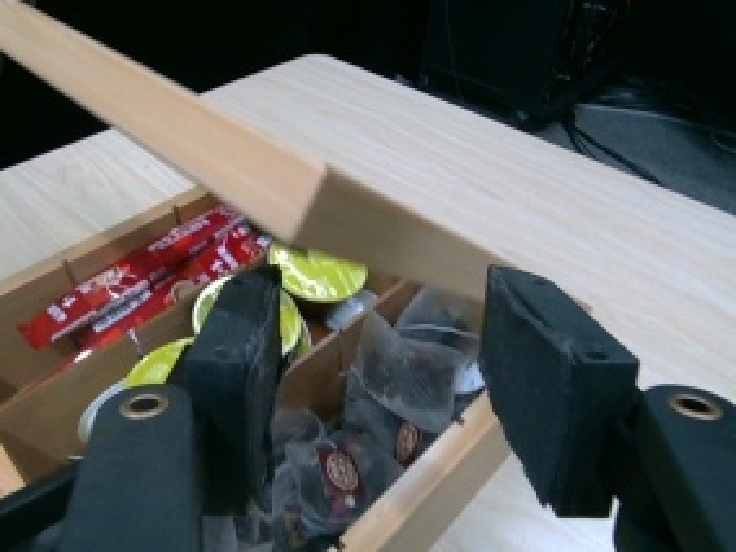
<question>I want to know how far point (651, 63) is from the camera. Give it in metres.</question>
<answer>1.934 m</answer>
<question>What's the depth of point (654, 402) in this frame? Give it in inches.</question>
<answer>2.7 in</answer>
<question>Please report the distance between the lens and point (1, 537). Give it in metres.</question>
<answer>0.058 m</answer>
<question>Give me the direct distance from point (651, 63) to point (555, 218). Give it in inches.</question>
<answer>70.9 in</answer>
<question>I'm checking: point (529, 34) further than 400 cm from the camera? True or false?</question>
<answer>False</answer>
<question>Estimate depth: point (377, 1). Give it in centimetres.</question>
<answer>160.2 cm</answer>
